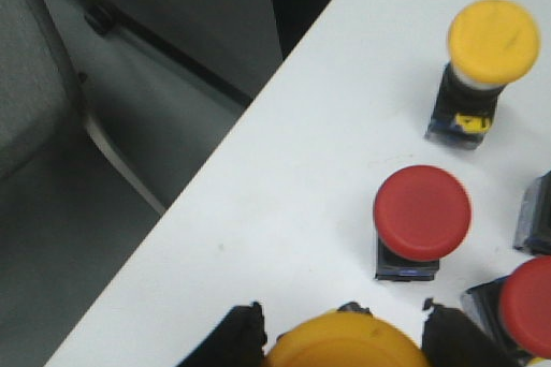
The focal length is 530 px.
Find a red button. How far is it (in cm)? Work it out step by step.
Position in the image: (421, 202)
Edge pixels: (387, 179), (456, 247)
Apparent size = sqrt((456 - 387)^2 + (247 - 179)^2) = 97 px
Real size: about 3.7 cm
Distance from the camera = focal length * real size / apparent size = 530 * 3.7 / 97 = 20.2 cm
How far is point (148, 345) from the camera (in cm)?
26.3
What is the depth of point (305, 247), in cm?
27.6
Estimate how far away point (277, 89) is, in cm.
29.6
